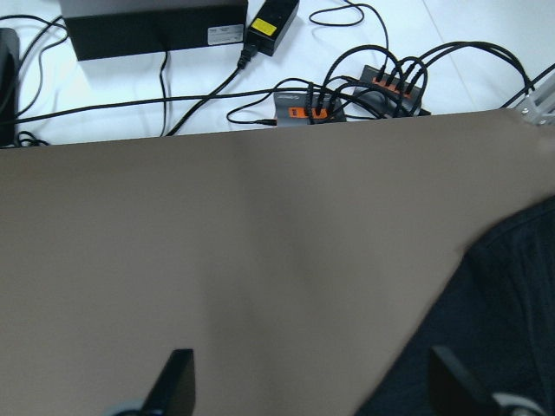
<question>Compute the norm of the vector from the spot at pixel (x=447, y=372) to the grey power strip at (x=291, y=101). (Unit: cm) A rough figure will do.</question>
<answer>Around 44 cm.</answer>
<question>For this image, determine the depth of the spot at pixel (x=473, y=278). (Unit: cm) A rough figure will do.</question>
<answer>Estimated at 40 cm.</answer>
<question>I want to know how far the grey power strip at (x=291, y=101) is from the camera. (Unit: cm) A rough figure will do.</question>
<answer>The camera is 52 cm from the grey power strip at (x=291, y=101).</answer>
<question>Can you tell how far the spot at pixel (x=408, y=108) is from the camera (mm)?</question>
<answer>519 mm, roughly.</answer>
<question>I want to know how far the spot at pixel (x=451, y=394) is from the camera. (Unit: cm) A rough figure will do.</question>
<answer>Approximately 12 cm.</answer>
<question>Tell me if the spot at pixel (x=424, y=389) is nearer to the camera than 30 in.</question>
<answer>Yes</answer>
